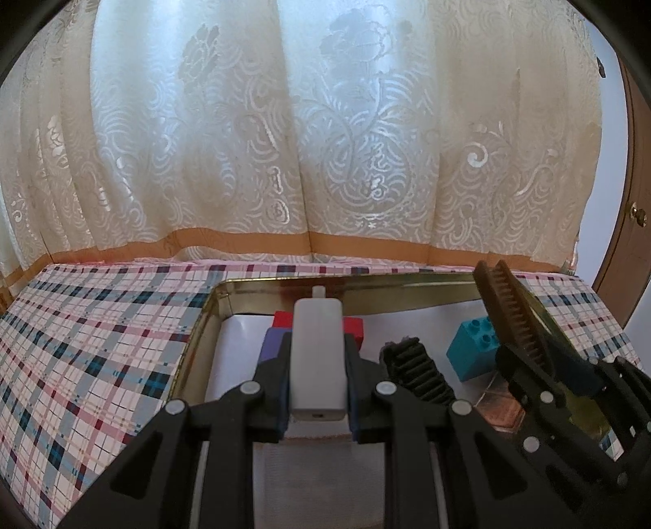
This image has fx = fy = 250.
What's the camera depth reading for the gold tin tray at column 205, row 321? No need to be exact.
Approximately 6 inches.
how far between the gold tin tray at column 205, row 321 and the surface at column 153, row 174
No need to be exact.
My estimate is 9 inches.
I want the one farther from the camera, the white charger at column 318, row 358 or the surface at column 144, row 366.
The surface at column 144, row 366, by depth.
